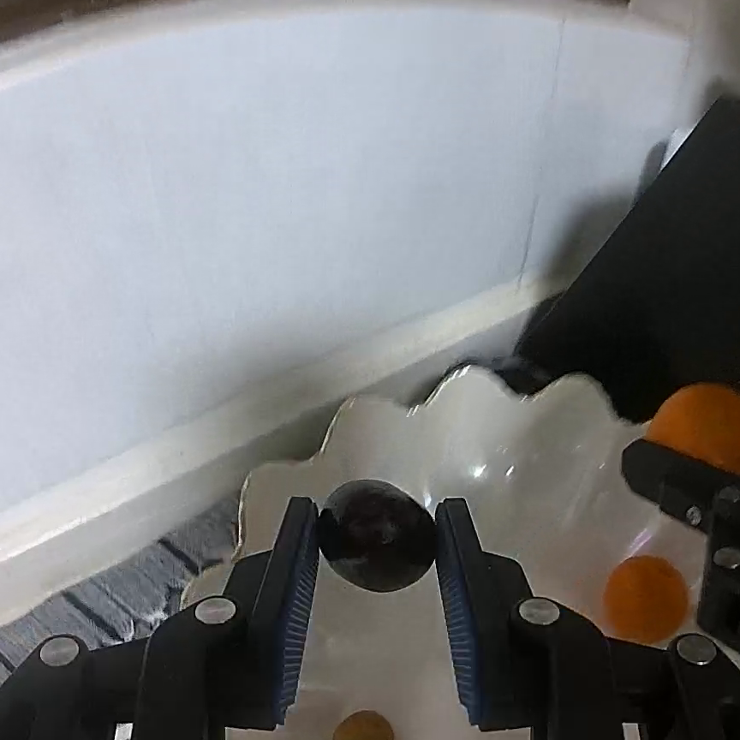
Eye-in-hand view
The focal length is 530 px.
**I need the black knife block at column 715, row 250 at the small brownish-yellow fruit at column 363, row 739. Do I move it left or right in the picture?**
left

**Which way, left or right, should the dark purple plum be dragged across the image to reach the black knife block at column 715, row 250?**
right

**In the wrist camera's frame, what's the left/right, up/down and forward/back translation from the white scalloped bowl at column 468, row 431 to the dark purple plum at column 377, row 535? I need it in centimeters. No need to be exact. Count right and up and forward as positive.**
(-5, -1, -16)

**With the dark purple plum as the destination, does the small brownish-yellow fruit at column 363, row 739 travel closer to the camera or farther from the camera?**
closer

